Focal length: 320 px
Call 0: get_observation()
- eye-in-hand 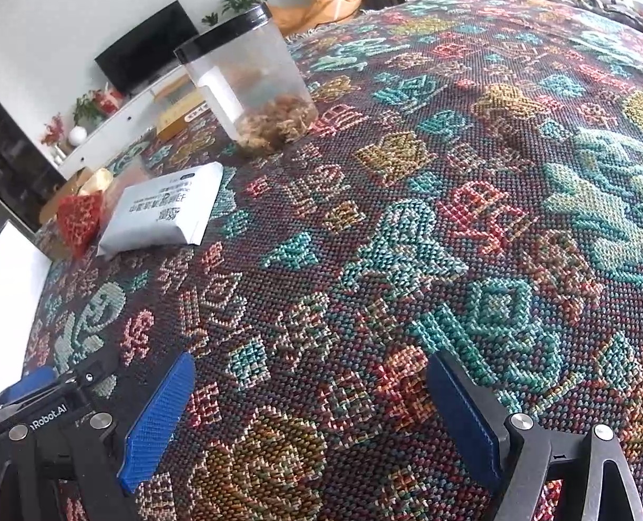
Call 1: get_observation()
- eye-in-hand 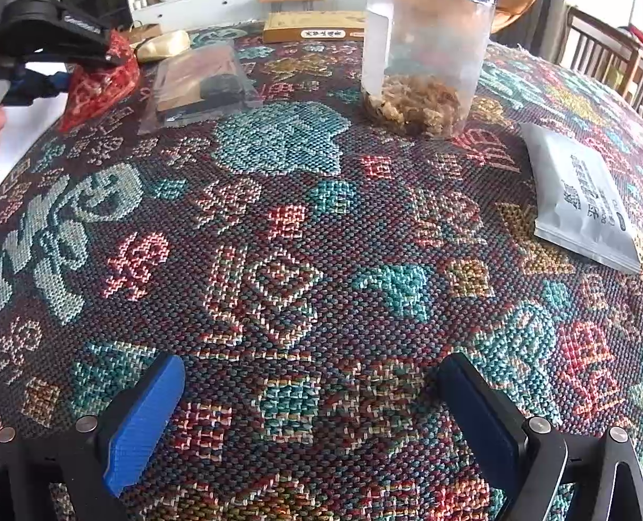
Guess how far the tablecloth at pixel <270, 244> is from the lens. 149 mm.
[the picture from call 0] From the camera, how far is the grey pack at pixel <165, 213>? 234 mm.
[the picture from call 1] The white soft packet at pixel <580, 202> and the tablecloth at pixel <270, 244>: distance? 175 mm.
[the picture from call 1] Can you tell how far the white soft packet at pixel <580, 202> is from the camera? 140 mm.
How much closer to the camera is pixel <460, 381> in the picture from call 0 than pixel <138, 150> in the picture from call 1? 114 mm.
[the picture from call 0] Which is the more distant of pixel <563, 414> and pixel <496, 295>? Pixel <496, 295>.
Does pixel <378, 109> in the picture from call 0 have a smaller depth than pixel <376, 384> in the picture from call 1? No.
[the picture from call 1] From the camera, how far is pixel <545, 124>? 241 mm.
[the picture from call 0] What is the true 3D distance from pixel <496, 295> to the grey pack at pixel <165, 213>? 232 mm.
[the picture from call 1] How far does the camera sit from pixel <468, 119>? 226 mm.
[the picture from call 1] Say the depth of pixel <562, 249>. 148 mm.
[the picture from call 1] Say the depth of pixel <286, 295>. 132 mm.
